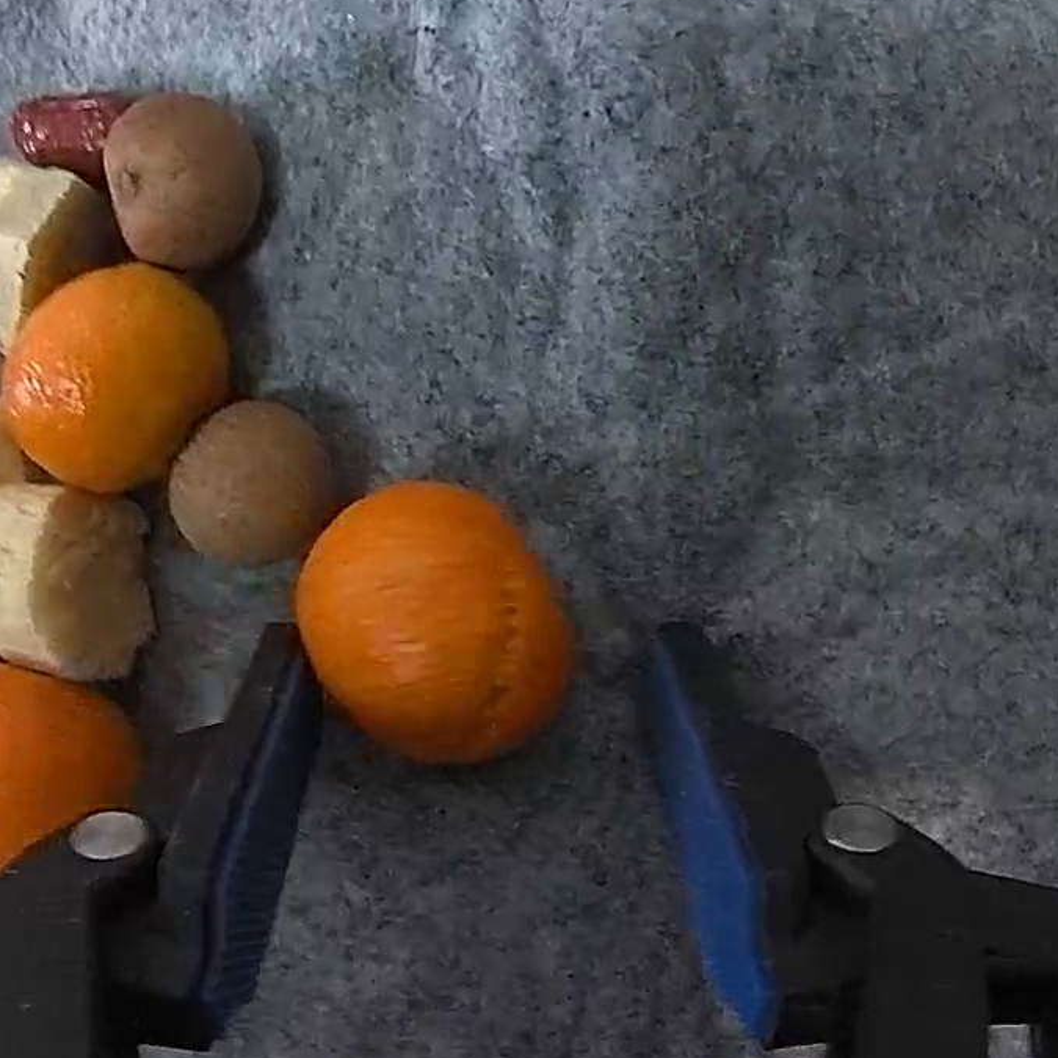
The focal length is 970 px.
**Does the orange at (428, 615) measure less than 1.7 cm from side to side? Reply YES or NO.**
NO.

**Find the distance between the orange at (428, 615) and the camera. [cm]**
10.2 cm.

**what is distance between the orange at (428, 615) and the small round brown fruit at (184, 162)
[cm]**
7.2 cm.

